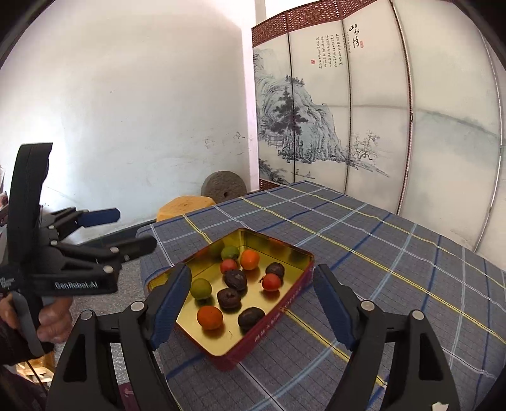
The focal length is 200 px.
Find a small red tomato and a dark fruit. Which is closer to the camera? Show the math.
Small red tomato: pixel (271, 283), depth ~ 30.3 cm
Dark fruit: pixel (252, 314), depth ~ 23.7 cm
Compare the depths: 23.7 < 30.3
Answer: dark fruit
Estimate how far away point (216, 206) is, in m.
0.640
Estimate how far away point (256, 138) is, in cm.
183.7
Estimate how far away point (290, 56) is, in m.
1.135
